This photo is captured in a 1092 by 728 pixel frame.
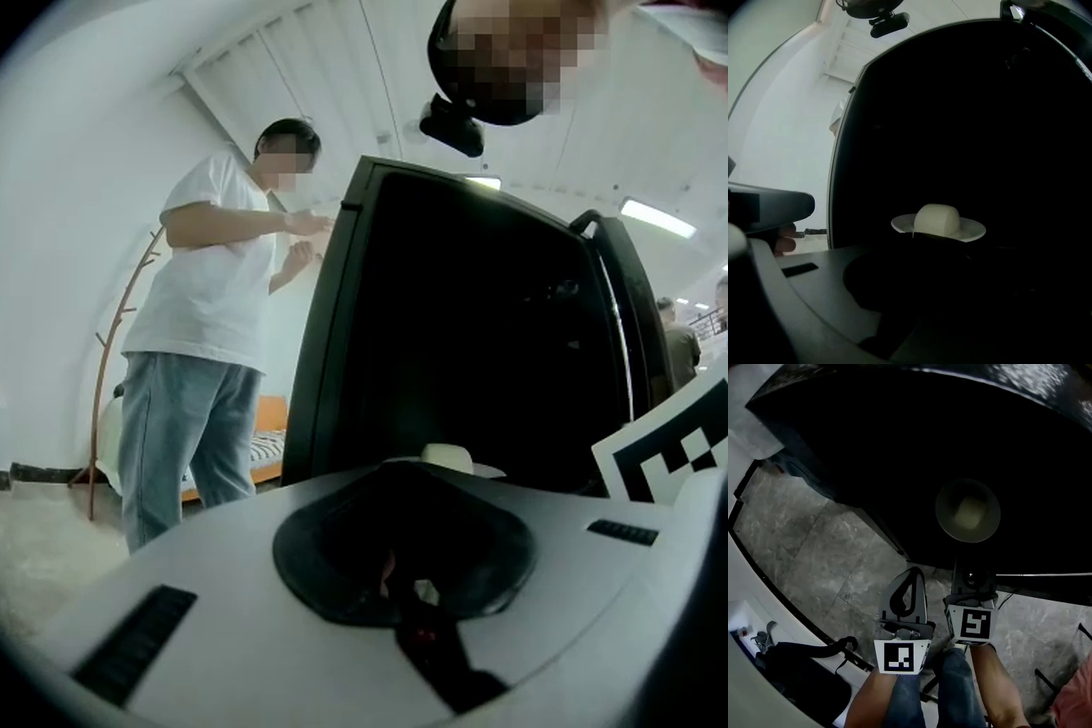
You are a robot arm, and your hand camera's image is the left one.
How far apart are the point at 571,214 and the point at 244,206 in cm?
271.4

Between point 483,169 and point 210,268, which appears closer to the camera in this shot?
point 210,268

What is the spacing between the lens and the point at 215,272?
366 mm

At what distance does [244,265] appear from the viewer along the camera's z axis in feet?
1.406

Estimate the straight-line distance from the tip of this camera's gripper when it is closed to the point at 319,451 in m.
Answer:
0.062

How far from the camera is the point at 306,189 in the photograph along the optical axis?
6.449 ft

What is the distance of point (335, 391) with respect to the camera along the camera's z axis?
145 mm

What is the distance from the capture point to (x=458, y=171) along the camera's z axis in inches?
57.23

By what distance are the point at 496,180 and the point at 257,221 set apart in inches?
70.98

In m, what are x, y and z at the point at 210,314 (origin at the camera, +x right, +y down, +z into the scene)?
(-0.283, -0.090, 0.356)

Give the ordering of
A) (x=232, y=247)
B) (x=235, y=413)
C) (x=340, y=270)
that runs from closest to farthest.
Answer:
(x=340, y=270)
(x=232, y=247)
(x=235, y=413)

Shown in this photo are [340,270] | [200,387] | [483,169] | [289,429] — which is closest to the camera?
[289,429]

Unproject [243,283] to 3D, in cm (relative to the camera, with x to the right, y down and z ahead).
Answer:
(-26.3, -17.1, 42.8)

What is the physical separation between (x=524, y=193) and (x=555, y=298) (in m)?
2.324

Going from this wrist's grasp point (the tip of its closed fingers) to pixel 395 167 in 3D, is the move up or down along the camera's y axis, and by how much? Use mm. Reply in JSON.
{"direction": "up", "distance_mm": 281}

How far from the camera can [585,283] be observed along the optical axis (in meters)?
0.199

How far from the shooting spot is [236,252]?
40.7 centimetres

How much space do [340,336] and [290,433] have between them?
74 millimetres

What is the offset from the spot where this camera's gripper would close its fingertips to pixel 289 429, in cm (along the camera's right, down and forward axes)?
(-7.5, -0.7, 3.2)

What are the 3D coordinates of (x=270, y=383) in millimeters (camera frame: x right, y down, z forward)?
(-998, 205, 2250)

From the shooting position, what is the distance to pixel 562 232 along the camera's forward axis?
0.190 m

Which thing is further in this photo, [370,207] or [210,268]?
[210,268]

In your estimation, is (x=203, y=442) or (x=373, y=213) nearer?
(x=373, y=213)

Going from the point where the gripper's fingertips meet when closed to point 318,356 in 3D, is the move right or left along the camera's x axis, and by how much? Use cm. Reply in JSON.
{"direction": "left", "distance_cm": 5.6}

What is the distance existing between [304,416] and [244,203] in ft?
1.807

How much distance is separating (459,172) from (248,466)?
2.546 meters

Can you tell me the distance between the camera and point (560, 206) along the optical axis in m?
1.280
